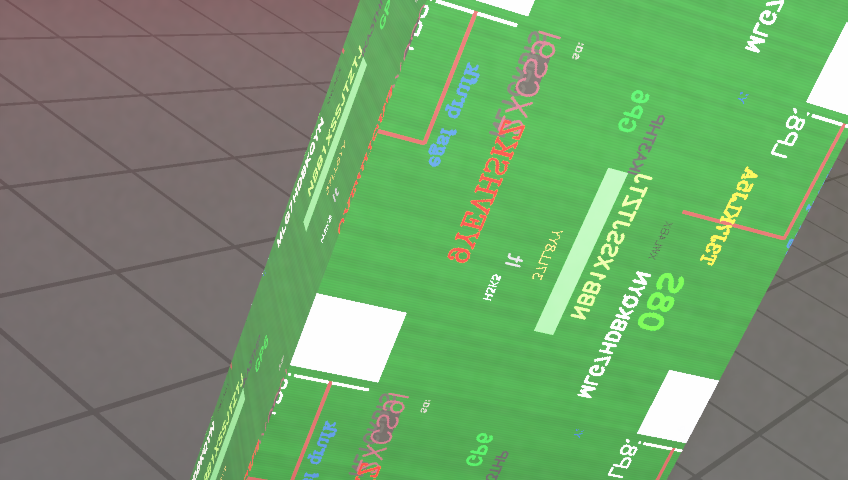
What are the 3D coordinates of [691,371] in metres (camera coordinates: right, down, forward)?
(0.055, 0.027, 0.275)

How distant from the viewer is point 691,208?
256mm

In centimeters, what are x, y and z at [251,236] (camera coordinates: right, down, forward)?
(-6.0, -0.1, 46.6)

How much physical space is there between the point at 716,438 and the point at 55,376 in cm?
22.4

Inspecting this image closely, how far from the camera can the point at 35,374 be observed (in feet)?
1.148

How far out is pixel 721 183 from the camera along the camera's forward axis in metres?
0.255

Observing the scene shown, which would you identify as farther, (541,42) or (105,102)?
(105,102)

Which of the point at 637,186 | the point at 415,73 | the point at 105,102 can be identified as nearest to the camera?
the point at 415,73

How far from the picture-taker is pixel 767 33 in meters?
0.242

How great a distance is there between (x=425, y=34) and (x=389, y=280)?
48mm

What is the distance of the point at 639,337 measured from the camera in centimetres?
26.8

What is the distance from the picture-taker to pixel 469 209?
24.6 cm

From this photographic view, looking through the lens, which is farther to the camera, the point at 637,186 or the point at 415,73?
the point at 637,186

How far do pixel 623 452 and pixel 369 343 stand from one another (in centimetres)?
6.3

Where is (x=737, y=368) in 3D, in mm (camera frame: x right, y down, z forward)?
(120, 49, 516)

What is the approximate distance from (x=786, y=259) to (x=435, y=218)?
0.444 meters

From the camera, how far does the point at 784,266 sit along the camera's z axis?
643 mm

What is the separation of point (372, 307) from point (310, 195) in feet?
0.098

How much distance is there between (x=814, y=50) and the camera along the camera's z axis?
0.245 meters

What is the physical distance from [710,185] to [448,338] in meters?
0.058

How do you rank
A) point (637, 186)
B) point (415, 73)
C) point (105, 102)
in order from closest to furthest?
point (415, 73)
point (637, 186)
point (105, 102)

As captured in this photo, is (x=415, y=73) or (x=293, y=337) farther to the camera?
(x=293, y=337)

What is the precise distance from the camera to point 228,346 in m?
0.396
